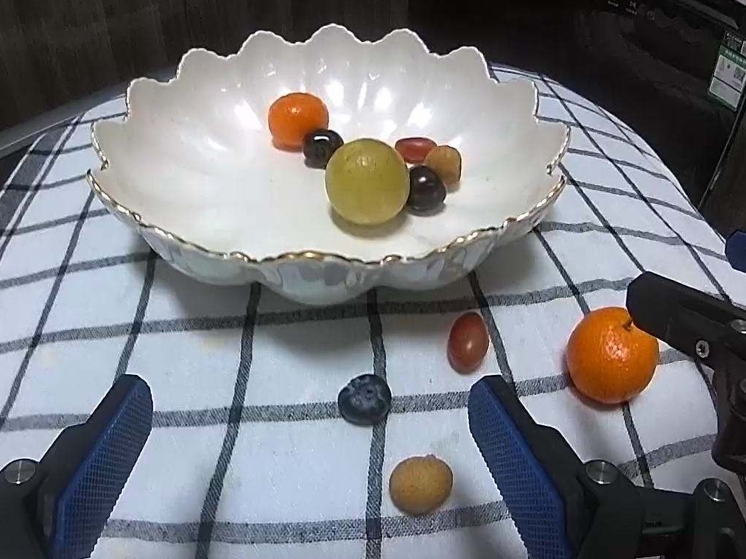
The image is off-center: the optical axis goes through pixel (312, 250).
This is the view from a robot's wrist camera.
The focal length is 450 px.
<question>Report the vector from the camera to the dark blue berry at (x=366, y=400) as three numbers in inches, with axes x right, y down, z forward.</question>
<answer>0.9, 2.2, 6.9</answer>
